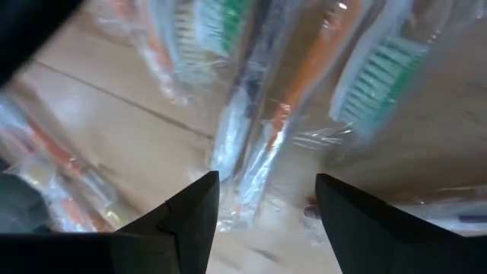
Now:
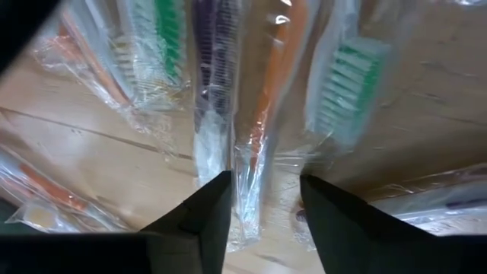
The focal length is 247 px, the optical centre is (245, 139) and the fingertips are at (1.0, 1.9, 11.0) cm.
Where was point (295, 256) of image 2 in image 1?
[296, 252]
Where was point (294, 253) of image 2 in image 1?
[295, 250]
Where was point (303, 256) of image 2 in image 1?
[306, 253]
